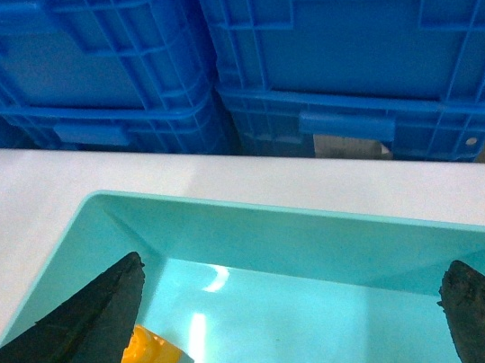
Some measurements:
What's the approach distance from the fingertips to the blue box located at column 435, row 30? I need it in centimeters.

The blue box located at column 435, row 30: 25cm.

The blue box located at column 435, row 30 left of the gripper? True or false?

false

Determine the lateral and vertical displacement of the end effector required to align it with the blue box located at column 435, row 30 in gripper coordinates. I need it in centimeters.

You'd move 13cm to the right and 3cm up.

